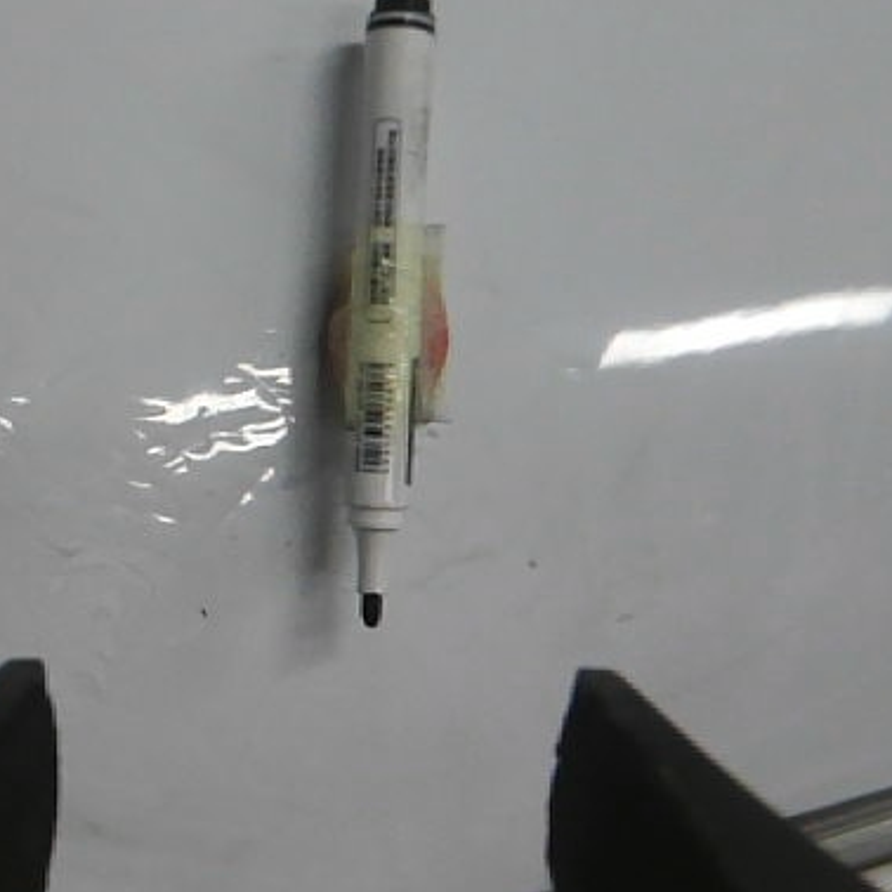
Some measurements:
[request] Find: distance between gripper tips and the white marker at column 399, row 27. [centimetres]
[reply] 17.6 centimeters
